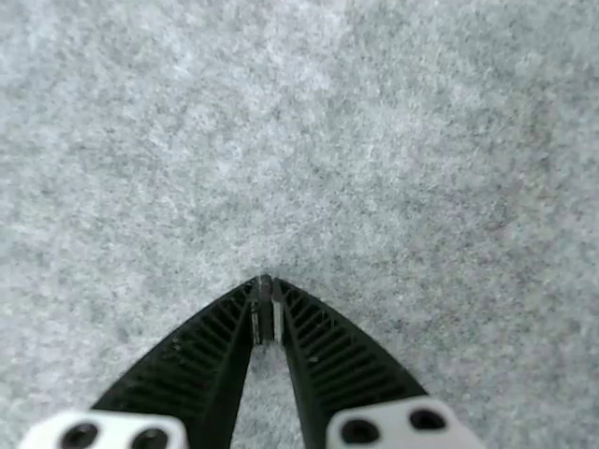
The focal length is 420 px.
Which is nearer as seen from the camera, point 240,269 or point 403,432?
point 403,432

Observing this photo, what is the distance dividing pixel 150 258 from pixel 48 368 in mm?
42

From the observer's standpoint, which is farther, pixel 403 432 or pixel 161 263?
pixel 161 263

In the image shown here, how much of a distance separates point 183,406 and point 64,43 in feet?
0.312

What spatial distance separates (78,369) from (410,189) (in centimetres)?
10.4

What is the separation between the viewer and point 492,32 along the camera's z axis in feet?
0.373

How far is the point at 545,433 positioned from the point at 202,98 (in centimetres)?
13.6

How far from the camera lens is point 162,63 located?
11.2 centimetres

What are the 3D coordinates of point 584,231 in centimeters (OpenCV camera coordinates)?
(8.2, 0.3, 11.8)

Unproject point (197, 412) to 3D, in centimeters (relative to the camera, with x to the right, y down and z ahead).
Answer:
(-1.7, 3.6, 7.9)

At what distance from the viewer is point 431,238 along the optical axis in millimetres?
118

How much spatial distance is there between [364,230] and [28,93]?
96mm

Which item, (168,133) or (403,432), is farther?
(168,133)

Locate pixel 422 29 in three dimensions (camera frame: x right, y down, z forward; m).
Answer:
(0.035, -0.050, 0.113)

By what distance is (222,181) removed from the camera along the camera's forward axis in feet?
0.376

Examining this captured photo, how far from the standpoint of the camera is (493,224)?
0.387 feet

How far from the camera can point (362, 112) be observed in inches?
4.50

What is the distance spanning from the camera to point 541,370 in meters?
0.121

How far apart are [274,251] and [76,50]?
74mm

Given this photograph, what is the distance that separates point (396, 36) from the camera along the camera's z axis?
113mm

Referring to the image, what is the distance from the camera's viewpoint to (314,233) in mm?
116
